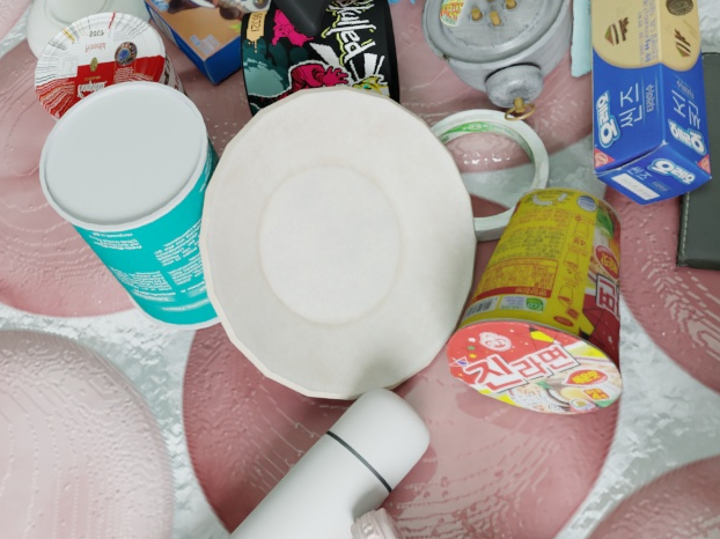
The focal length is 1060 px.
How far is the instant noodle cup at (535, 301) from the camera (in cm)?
63.1
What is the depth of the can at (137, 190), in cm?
66.8
